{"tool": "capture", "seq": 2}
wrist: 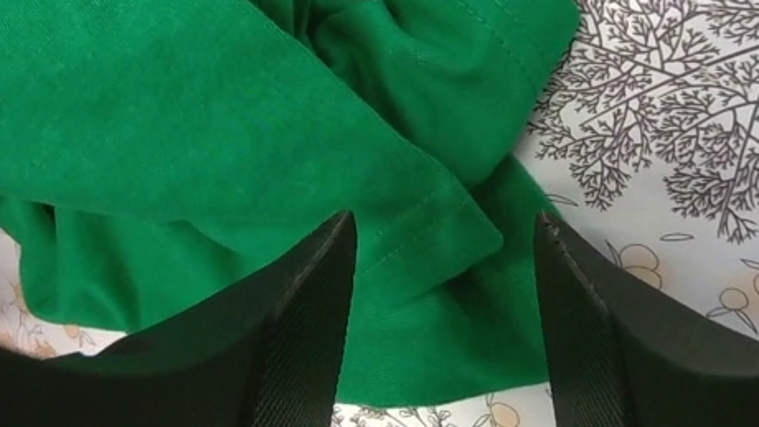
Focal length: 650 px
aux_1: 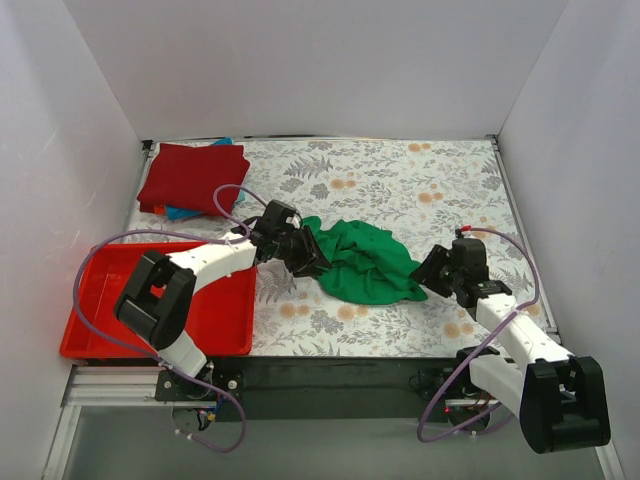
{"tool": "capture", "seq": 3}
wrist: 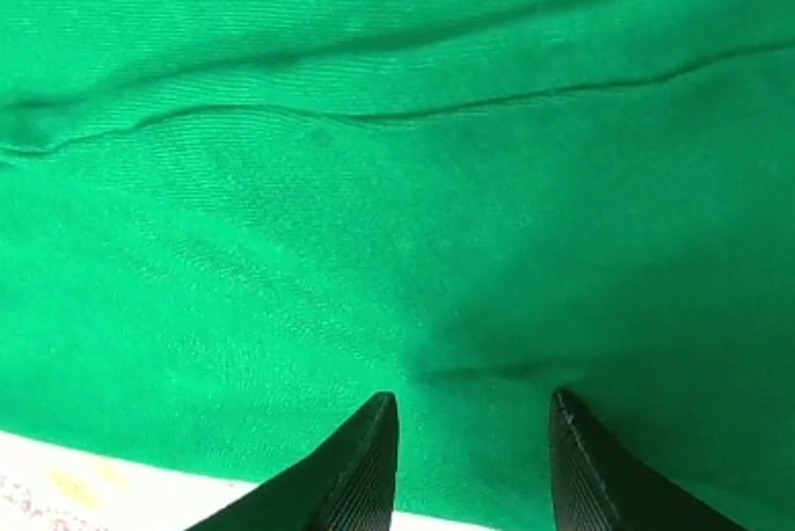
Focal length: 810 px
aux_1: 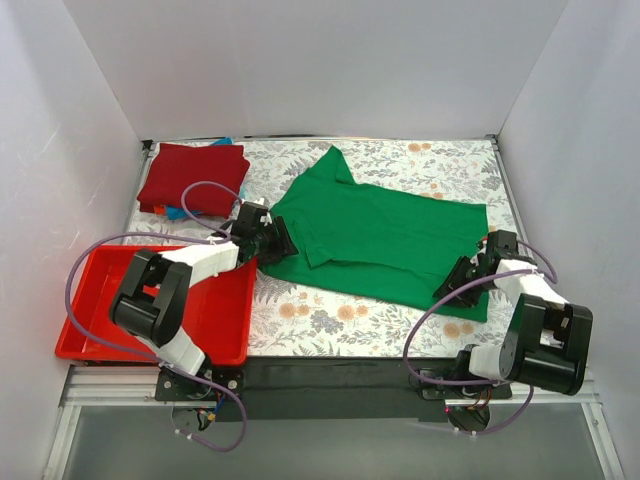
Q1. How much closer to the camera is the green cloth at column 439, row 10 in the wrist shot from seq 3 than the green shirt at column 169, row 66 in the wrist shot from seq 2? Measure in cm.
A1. 2.9

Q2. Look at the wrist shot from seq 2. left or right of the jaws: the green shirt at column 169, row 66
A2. left

